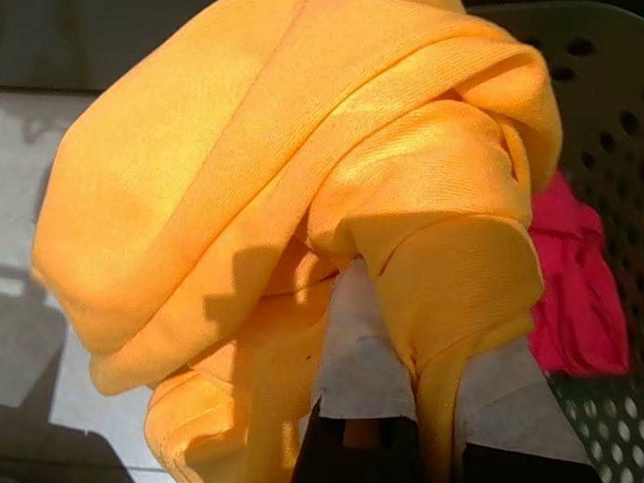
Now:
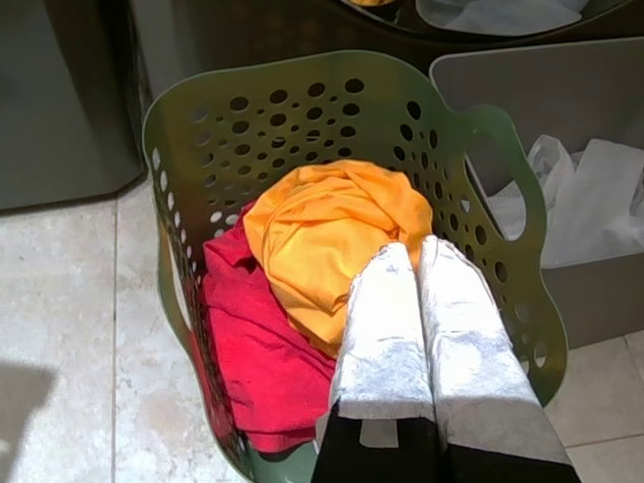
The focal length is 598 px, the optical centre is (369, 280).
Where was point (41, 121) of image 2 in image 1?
out of view
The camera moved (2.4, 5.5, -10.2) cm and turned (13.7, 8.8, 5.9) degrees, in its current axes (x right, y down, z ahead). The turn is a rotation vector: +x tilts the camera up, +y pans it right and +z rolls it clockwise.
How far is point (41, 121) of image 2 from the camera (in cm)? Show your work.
Same point in image 1: out of view, so can't triangulate
Depth ≈ 66.5 cm
